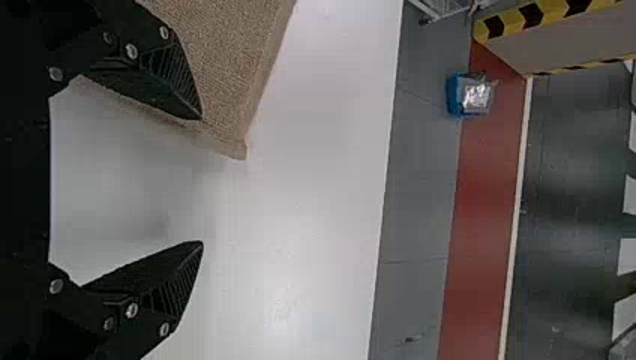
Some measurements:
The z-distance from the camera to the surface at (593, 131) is 3.6 metres.
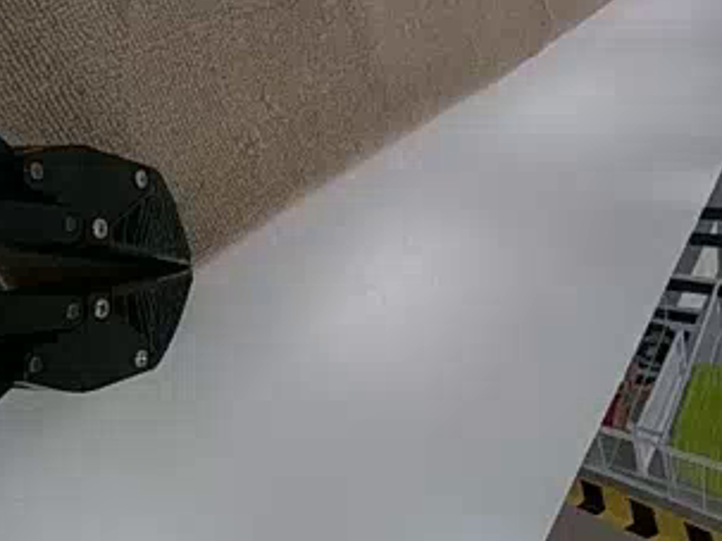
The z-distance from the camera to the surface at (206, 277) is 0.2 metres.
